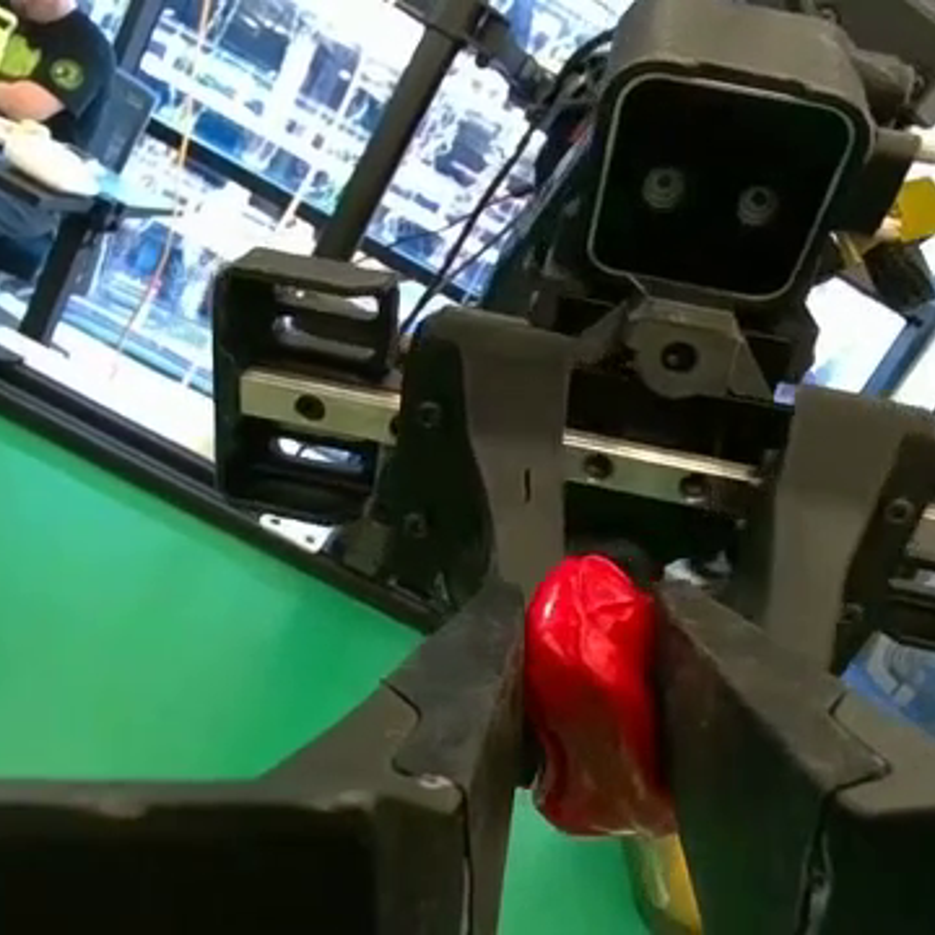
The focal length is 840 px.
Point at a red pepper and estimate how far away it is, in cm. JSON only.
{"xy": [598, 790], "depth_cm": 9.9}
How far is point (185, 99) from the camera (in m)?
3.131
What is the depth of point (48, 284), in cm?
207.0
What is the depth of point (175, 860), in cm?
3.5
